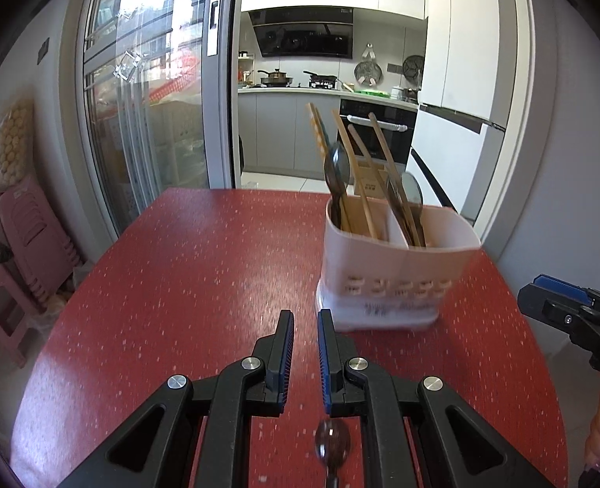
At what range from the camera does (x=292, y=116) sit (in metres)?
1.744

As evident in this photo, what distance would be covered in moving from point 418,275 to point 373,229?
0.210 feet

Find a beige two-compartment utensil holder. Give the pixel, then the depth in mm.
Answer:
[398, 269], 198 mm

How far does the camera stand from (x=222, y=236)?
401 mm

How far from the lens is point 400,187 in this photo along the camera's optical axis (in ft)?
0.732

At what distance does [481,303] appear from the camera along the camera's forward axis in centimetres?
29.0

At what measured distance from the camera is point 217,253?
36.5 centimetres

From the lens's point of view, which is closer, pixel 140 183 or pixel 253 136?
pixel 140 183

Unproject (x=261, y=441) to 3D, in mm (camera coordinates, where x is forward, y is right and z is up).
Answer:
(159, -36, -173)

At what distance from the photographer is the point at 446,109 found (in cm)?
68.1

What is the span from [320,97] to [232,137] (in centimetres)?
140.4

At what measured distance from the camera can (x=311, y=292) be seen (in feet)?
1.014

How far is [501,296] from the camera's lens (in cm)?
29.8

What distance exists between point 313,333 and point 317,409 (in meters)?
0.089

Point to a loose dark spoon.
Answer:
(331, 443)

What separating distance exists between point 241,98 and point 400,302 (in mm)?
2055

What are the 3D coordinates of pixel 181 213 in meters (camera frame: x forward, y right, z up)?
(0.463, -0.250, 0.065)

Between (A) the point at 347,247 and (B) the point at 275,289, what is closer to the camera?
(A) the point at 347,247

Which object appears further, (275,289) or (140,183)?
(140,183)

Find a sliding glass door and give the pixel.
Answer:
(147, 124)

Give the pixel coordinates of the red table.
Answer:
[194, 269]
